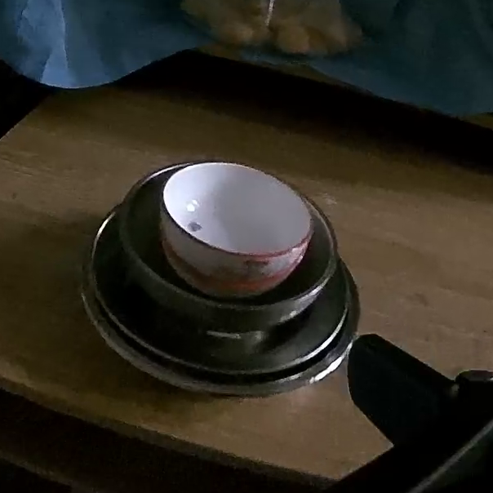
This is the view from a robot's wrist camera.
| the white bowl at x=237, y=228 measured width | 3.4 in. |
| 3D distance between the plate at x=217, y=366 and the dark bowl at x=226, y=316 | 1.0 in. |
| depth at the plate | 11.8 in. |
